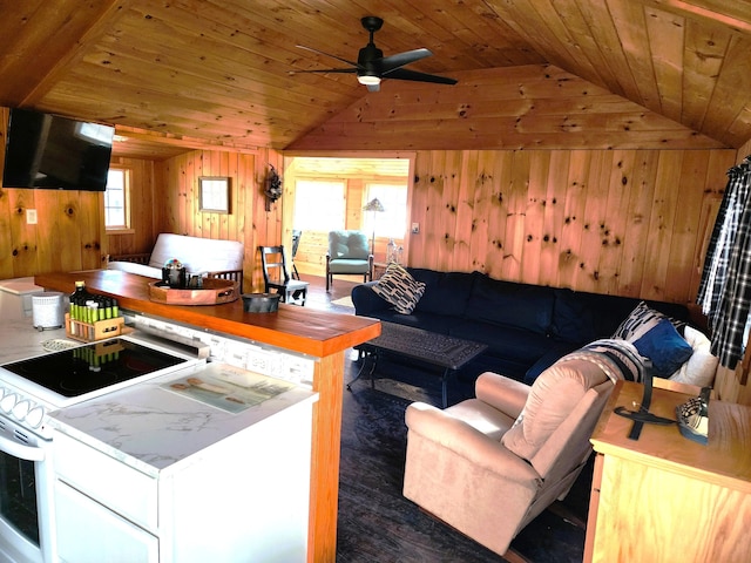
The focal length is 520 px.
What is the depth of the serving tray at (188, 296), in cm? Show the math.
Edges: (148, 291), (239, 291)
Real span: about 36.2 cm
Span in the image = 239 - 148 = 91 px
Depth = focal length * real span / span in the image = 520 * 36.2 / 91 = 206.9 cm
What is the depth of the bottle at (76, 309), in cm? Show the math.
Edges: (80, 280), (74, 329)
Real span: about 21.1 cm
Span in the image = sqrt((80 - 74)^2 + (329 - 280)^2) = 49 px
Depth = focal length * real span / span in the image = 520 * 21.1 / 49 = 223.9 cm
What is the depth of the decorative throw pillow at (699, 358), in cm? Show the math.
Edges: (699, 330), (683, 384)
Real span: about 30.7 cm
Span in the image = sqrt((699 - 683)^2 + (384 - 330)^2) = 56 px
Depth = focal length * real span / span in the image = 520 * 30.7 / 56 = 285.1 cm
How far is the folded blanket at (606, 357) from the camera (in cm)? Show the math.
Edges: (561, 357), (643, 375)
Real span: about 32.3 cm
Span in the image = sqrt((643 - 561)^2 + (375 - 357)^2) = 84 px
Depth = focal length * real span / span in the image = 520 * 32.3 / 84 = 200.0 cm
